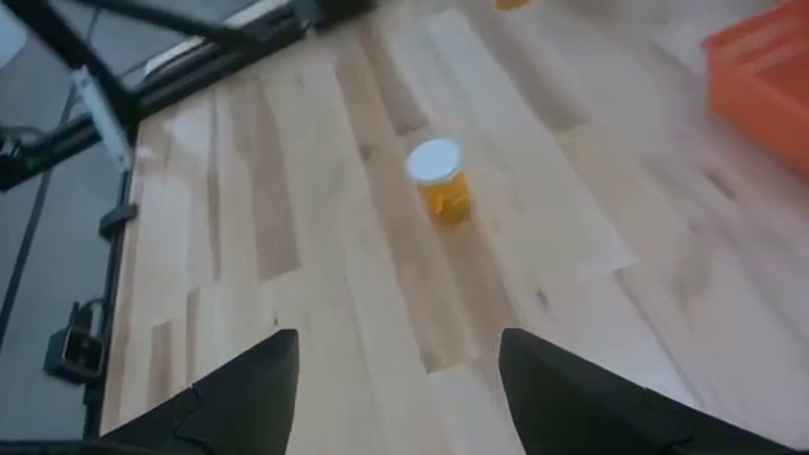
What forward distance along the gripper's axis separates the fingertips from the orange basket at (764, 57) (metres)? Answer in JSON.
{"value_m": 0.309}
What is the up/down distance the TCP must travel in the tool frame to align with the orange basket at (764, 57) (metres)? Answer in JSON. Count down as positive.
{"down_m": -0.079}
The distance from the gripper fingertips to the white cap at (432, 165) is what (metres)? Answer in JSON.
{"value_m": 0.295}
